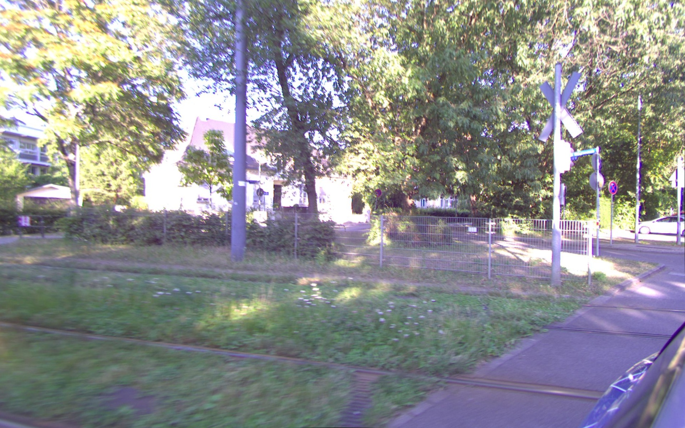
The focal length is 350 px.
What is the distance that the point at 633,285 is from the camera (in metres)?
7.33

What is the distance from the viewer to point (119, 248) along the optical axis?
37.3 ft

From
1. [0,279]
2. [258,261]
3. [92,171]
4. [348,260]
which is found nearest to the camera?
[0,279]

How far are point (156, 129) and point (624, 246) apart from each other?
22.8 m

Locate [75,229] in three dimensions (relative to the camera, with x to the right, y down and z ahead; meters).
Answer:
(-10.28, 0.73, 13.86)

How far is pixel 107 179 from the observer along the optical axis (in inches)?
1541

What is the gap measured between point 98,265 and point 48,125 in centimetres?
810

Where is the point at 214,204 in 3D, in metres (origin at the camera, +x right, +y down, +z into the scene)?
(-4.24, -0.19, 12.14)

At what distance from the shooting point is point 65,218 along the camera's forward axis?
13772 millimetres

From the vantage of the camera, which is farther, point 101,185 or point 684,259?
point 101,185

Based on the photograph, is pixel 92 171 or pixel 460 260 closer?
pixel 460 260

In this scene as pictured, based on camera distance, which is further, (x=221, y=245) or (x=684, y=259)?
(x=684, y=259)

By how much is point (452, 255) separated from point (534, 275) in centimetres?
308

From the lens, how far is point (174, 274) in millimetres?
7939

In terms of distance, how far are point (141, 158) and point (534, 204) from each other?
78.7ft

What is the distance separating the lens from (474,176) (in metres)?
12.8

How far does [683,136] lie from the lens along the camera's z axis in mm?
21429

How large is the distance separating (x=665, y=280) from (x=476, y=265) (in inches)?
155

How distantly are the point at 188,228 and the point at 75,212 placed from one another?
204 inches

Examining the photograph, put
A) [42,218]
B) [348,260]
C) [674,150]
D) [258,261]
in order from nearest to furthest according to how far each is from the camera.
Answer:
[258,261]
[348,260]
[42,218]
[674,150]

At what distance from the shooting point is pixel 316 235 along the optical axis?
32.5 feet

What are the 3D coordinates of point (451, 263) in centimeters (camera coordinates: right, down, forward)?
(295, 135, 919)

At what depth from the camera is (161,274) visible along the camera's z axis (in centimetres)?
750
